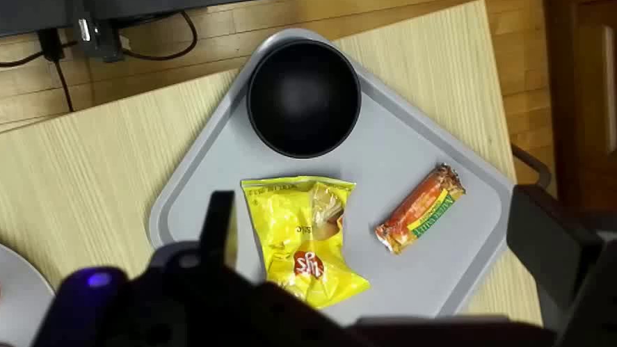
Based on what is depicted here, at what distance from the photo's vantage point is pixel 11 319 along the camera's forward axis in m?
0.536

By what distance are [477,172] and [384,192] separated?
12.7 centimetres

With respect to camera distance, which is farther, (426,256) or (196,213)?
(426,256)

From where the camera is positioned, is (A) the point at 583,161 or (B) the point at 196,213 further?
(A) the point at 583,161

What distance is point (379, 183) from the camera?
0.633 metres

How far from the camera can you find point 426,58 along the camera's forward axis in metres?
0.621

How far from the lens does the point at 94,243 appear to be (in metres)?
0.551

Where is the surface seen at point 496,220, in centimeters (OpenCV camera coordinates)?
(24.7, 6.1, 69.1)

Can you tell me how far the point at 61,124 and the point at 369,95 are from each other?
1.133 feet

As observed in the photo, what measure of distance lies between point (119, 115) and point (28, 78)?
790mm

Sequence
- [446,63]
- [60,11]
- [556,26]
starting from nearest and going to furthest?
1. [60,11]
2. [446,63]
3. [556,26]

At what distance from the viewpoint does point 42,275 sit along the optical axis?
1.727 ft

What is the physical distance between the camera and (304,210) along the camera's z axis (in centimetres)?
57.1

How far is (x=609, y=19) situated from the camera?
1.261 metres

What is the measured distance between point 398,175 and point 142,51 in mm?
817

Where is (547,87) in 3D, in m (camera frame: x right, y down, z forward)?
(0.696, -0.252, 1.522)

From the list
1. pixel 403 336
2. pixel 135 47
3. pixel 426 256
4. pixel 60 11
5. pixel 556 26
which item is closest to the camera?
pixel 403 336

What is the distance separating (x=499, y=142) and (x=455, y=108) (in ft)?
0.264

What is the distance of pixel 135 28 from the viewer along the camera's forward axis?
1178 millimetres

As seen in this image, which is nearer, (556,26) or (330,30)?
(330,30)

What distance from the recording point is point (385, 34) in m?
0.601

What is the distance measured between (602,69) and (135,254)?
4.098 feet

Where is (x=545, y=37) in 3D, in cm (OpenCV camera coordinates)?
(67.6, -39.1, 148.4)
